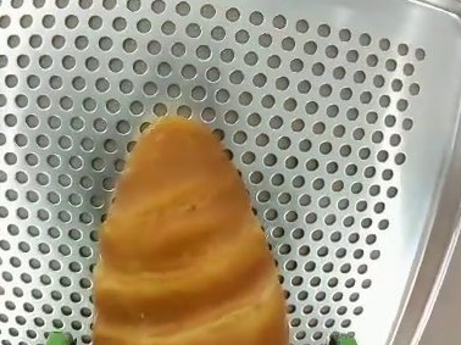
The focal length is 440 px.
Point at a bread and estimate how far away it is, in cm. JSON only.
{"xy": [189, 284], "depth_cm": 12.8}
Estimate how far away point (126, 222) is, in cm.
13.3
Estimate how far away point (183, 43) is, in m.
0.139
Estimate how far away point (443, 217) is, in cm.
16.7
